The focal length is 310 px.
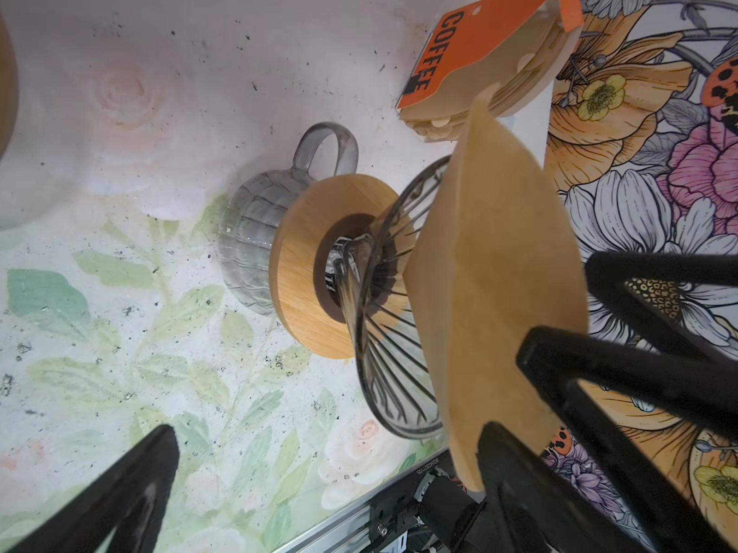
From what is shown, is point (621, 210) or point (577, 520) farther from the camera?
point (621, 210)

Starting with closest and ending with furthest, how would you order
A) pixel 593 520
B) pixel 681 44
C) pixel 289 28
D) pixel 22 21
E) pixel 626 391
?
pixel 593 520
pixel 626 391
pixel 22 21
pixel 289 28
pixel 681 44

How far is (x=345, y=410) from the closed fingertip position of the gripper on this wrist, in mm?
262

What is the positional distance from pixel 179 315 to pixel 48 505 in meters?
0.137

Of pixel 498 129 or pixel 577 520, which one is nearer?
pixel 577 520

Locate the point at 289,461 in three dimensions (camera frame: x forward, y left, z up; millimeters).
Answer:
(305, 80, -171)

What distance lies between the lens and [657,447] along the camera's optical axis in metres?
0.538

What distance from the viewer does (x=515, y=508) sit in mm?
90

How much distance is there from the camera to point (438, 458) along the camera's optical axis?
17.63 inches

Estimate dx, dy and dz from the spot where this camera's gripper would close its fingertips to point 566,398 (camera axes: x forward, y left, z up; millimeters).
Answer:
(6, -70, 14)

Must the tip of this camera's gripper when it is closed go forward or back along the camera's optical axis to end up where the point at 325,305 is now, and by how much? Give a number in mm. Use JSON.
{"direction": "forward", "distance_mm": 74}

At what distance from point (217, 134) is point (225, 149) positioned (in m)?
0.011

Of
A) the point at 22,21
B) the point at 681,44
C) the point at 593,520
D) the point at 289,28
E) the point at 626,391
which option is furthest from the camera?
the point at 681,44

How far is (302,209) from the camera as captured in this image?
0.493ft

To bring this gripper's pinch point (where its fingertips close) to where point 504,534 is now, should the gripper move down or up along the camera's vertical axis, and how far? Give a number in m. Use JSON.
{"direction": "down", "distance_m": 0.019}

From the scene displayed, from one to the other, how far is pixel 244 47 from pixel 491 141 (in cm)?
21.6

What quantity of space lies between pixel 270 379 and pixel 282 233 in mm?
172

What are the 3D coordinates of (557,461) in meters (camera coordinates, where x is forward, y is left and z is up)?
(0.644, -0.346, -0.323)

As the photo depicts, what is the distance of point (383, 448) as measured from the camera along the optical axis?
1.287 feet

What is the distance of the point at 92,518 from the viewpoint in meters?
0.058

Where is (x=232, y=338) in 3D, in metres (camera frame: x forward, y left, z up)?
(0.246, 0.114, -0.048)

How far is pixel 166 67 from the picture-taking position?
0.609 feet

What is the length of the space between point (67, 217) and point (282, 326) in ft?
0.548

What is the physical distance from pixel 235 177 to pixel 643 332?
0.248m

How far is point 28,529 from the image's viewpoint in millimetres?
179

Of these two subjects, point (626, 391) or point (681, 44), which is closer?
point (626, 391)

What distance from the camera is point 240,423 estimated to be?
0.861ft
